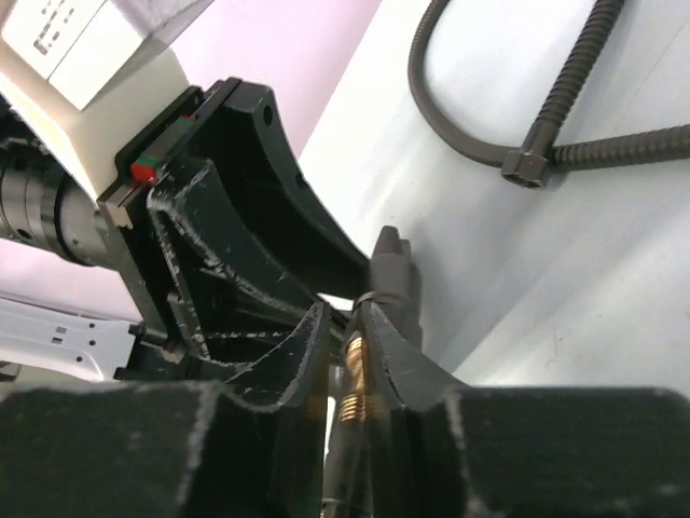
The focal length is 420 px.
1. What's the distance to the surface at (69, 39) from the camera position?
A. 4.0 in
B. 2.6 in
A
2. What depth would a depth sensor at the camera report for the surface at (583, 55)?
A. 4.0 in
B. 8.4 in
B
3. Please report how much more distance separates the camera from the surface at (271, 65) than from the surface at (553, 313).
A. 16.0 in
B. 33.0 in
A
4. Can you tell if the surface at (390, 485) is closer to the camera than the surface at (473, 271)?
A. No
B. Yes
B
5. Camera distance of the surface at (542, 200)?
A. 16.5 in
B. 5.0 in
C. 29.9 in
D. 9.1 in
D
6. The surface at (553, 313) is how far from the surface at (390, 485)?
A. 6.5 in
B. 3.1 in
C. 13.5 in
A
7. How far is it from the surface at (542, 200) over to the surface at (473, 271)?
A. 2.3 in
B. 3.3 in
A
